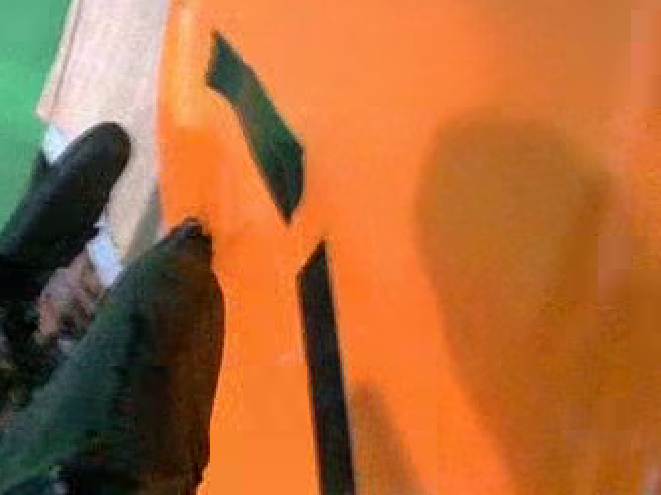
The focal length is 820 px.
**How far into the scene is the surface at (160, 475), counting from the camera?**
6.8 centimetres

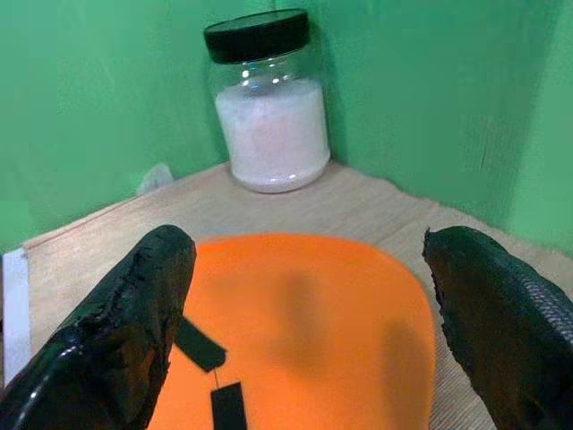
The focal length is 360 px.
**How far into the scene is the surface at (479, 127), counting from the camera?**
25.3 centimetres

